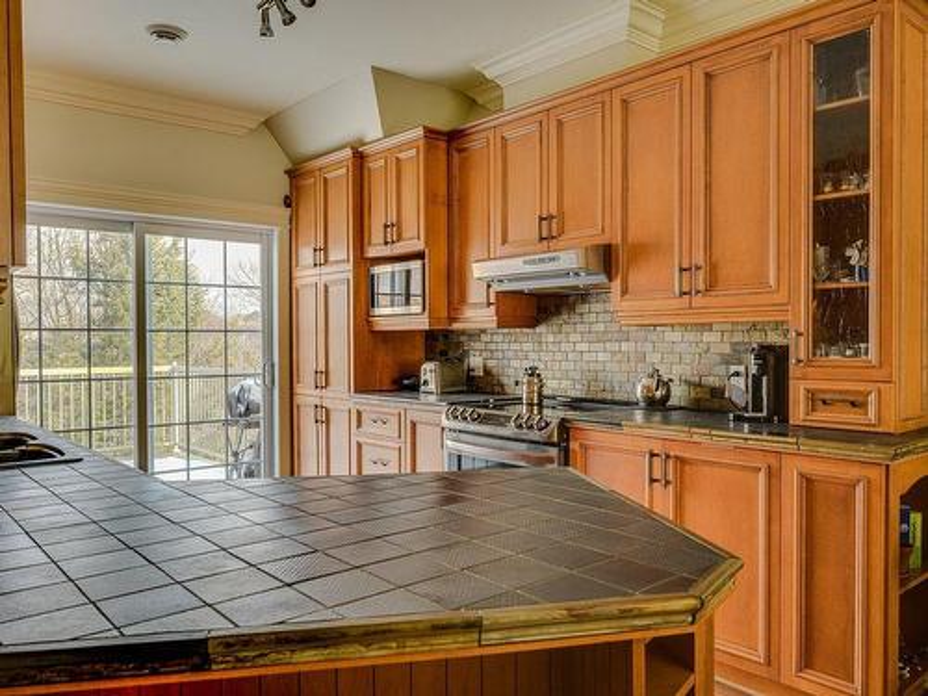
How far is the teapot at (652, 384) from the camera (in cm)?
334.0
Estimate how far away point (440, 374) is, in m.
4.328
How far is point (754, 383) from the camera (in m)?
2.840
